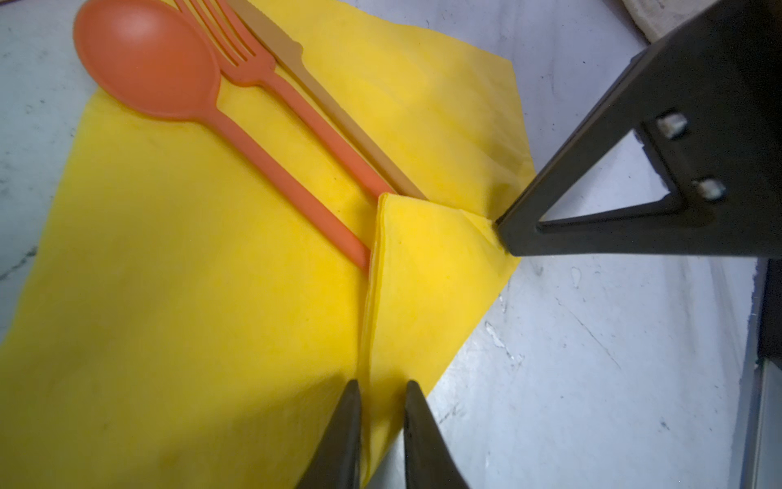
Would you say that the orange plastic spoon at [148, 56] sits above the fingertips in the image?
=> yes
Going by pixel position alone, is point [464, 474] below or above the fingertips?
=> below
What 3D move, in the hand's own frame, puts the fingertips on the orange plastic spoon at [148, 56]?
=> left by 86 millimeters, up by 99 millimeters and forward by 59 millimeters
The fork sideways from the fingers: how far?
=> left by 58 millimeters
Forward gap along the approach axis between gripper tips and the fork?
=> about 80 millimeters
